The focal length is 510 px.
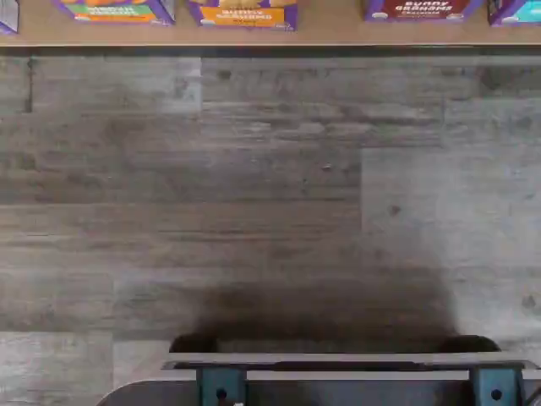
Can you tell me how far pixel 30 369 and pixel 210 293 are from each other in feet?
1.01

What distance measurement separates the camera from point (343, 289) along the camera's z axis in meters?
0.79

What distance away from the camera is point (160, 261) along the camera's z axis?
0.80 metres

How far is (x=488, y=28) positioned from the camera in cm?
71.0

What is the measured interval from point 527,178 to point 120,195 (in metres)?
0.63

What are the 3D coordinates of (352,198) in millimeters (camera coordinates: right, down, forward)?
(115, -21, 789)

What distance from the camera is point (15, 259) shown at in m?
0.80

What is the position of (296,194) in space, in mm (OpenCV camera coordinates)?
(29, -27, 791)

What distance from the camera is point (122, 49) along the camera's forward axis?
795 millimetres

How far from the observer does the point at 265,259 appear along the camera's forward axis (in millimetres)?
793

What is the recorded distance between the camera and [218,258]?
79.5 centimetres

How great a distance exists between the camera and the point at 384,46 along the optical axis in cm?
72.9

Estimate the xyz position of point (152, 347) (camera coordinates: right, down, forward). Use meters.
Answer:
(-0.195, 0.210, 0.799)

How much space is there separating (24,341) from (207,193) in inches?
14.55

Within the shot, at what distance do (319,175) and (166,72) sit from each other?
287 mm

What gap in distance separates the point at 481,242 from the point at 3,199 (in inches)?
29.28

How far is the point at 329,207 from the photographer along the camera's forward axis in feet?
2.59

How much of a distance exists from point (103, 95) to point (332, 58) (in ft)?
1.18
